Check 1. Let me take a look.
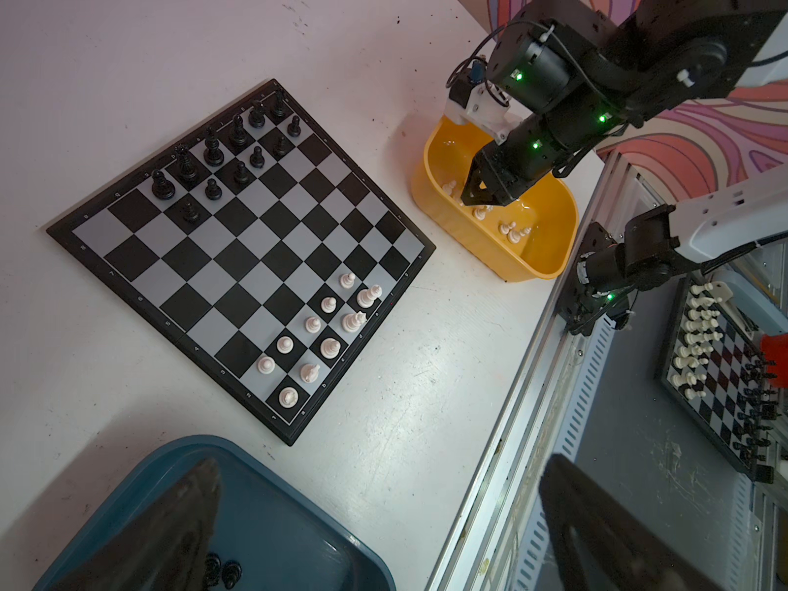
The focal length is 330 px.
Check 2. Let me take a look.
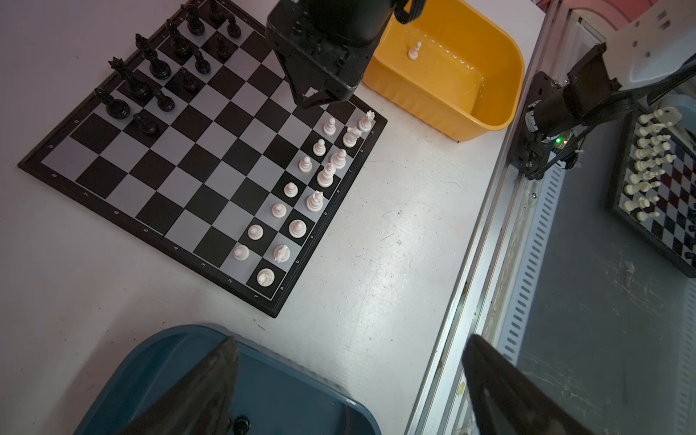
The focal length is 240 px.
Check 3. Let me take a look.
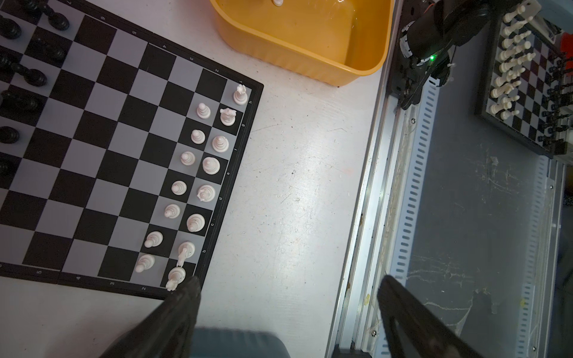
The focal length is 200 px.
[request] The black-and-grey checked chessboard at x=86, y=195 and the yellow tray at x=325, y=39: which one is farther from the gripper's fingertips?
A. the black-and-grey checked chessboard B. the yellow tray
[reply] B
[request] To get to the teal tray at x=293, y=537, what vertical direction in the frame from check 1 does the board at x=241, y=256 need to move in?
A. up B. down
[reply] B
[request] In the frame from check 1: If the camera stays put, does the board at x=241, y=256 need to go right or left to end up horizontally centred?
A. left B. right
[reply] B
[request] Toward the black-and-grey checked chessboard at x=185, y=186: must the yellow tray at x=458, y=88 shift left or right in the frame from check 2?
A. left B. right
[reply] A
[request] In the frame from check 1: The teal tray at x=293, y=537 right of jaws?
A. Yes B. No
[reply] B
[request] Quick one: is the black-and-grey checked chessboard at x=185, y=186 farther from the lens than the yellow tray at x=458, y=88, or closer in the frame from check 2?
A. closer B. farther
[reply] A
